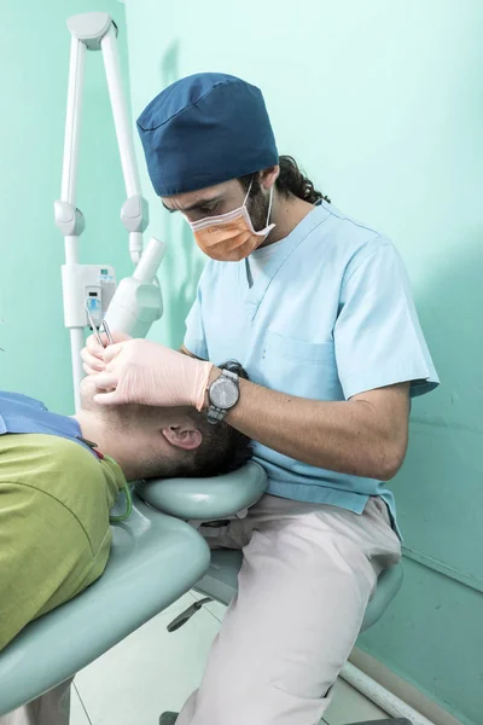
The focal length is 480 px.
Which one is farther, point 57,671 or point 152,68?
point 152,68

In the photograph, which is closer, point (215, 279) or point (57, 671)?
point (57, 671)

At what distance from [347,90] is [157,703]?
6.21 feet

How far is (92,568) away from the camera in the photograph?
2.23 feet

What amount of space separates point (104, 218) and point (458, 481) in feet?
6.10

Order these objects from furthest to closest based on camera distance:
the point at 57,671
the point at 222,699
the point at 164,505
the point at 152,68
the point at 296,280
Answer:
1. the point at 152,68
2. the point at 296,280
3. the point at 164,505
4. the point at 222,699
5. the point at 57,671

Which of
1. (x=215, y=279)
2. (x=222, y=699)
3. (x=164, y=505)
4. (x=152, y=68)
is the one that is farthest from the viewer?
(x=152, y=68)

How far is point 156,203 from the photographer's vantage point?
7.33 ft

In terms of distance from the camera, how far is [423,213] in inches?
47.7

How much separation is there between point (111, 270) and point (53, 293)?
34 centimetres

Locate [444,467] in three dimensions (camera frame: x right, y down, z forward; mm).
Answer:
(532, 273, 1249)

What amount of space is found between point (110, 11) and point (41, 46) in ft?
1.37

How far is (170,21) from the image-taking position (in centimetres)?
197

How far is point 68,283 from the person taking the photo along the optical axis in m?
1.85

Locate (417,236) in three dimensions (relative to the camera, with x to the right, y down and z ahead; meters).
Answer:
(0.45, -0.33, 1.23)

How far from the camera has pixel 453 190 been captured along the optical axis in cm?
114

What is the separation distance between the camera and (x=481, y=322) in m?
1.14

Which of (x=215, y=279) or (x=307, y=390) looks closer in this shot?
(x=307, y=390)

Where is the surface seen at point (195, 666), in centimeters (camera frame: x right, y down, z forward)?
(-16, 103, 162)

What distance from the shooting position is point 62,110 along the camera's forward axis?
2.07m

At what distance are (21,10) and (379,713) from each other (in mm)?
2842

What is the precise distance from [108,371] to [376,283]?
0.58m

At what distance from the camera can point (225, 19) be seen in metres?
1.70
